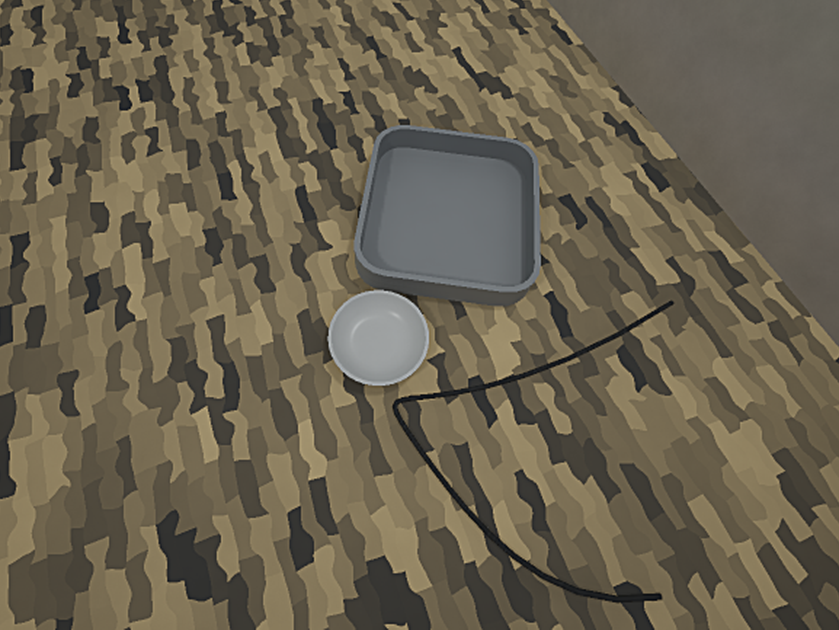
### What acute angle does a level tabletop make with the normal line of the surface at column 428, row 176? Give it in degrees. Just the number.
90

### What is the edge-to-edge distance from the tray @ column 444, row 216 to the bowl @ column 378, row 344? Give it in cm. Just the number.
1

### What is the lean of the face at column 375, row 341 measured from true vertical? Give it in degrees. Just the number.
90

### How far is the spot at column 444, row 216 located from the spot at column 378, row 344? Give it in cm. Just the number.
16

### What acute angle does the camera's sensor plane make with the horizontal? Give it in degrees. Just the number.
24

